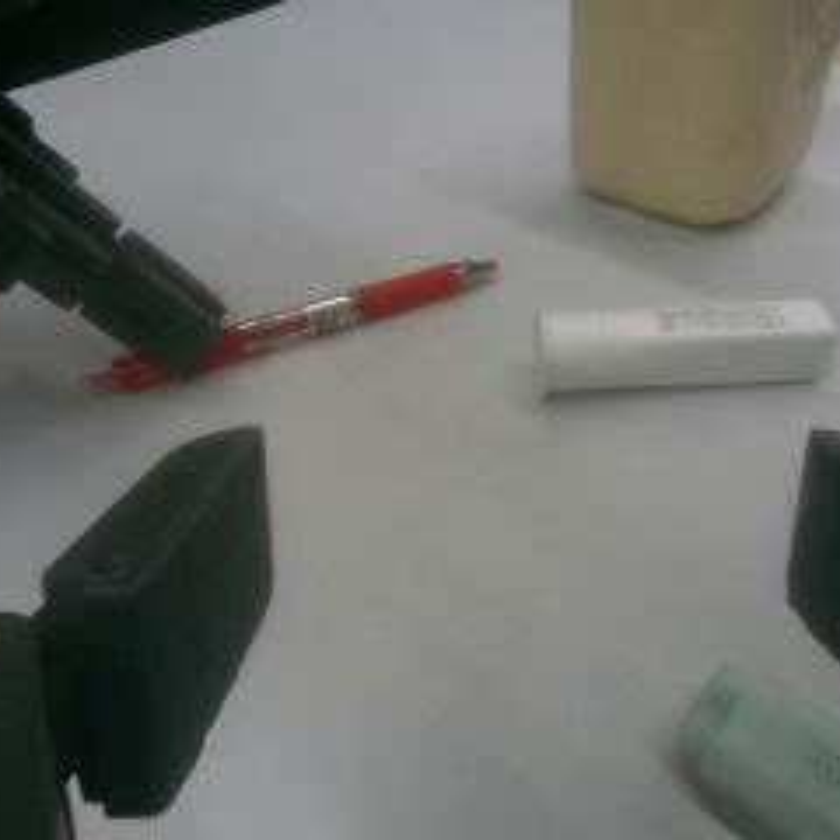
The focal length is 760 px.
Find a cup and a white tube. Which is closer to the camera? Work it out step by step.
Cup: at (694, 71), depth ≈ 26.0 cm
White tube: at (705, 341), depth ≈ 22.7 cm
Compare the depths: 22.7 < 26.0
Closer: white tube
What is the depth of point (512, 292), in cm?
28.4
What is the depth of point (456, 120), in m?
0.398
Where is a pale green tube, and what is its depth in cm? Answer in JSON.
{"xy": [810, 782], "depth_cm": 14.0}
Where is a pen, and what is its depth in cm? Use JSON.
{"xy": [432, 285], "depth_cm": 27.8}
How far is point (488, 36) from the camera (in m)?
0.489
